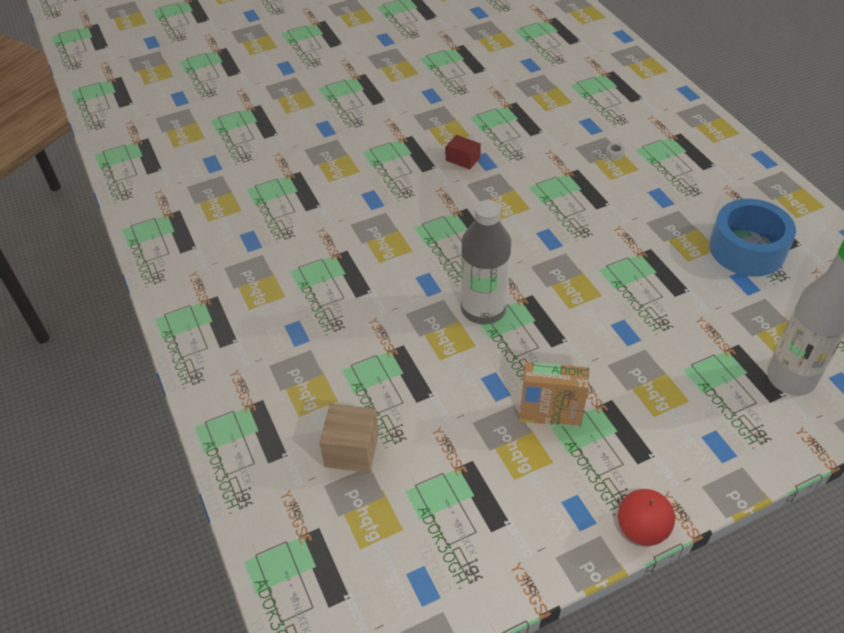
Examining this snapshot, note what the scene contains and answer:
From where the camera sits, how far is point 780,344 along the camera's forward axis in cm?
104.3

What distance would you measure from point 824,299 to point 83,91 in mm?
1216

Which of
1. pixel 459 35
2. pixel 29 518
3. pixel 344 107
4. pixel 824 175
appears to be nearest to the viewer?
pixel 344 107

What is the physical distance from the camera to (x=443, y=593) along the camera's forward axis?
0.913 m

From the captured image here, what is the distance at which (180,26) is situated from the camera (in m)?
1.628

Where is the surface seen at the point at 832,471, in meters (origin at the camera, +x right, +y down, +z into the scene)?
(0.467, 0.176, 0.995)

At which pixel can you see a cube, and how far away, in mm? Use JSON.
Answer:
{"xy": [349, 438], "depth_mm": 976}

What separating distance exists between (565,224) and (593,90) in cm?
33.1

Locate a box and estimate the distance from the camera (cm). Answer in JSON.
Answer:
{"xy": [554, 394], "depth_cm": 99.6}

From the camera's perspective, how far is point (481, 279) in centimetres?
108.1

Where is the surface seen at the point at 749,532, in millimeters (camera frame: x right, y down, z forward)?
(624, 412, 1667)

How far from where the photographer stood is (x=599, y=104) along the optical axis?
4.737 feet

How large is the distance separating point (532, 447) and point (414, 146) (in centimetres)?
57.4

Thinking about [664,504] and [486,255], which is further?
[486,255]

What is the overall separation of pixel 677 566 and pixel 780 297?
67.5 cm

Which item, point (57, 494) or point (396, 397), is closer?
point (396, 397)

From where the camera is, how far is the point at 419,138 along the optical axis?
1.398m

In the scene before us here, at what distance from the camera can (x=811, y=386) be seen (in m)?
1.052

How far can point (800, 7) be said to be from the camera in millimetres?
2843
